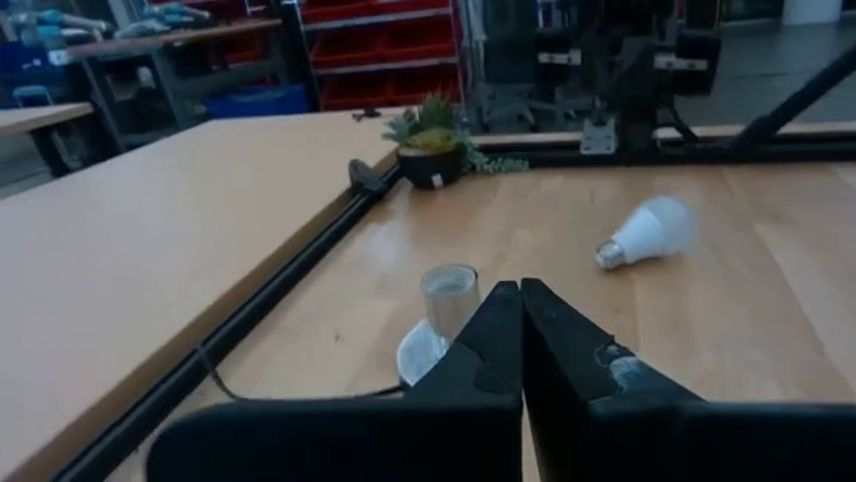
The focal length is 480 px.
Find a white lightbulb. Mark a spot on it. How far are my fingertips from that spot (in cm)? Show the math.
Where the fingertips would meet: at (521, 306), depth ≈ 11.0 cm
White lightbulb: at (655, 232), depth ≈ 44.9 cm
Forward = object depth − fingertip depth = 44.9 − 11.0 = 33.9 cm
Right of the fingertips ≈ 15.7 cm
Down from the fingertips ≈ -0.9 cm
Distance = √(forward² + right² + down²) = √(33.9² + 15.7² + (-0.9)²) = 37.4 cm
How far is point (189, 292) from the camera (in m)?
0.49
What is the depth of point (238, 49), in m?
3.61
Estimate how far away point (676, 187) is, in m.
0.62
